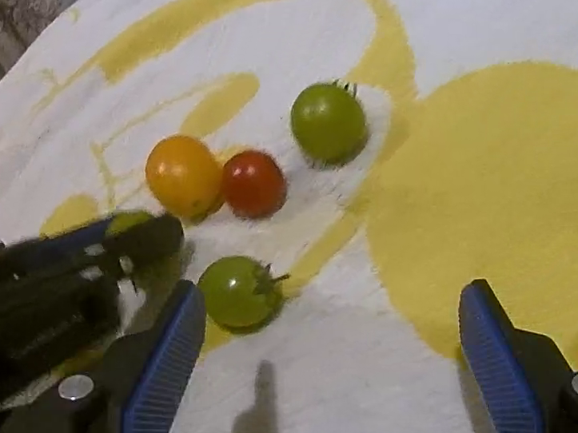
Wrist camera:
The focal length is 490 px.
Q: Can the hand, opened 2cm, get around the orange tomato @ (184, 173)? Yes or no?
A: No
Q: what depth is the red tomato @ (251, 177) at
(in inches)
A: About 8.2in
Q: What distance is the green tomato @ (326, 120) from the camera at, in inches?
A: About 8.3in
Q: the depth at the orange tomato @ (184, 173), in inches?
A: About 8.6in
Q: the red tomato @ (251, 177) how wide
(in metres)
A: About 0.029m
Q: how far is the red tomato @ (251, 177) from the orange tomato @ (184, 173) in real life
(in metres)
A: About 0.034m
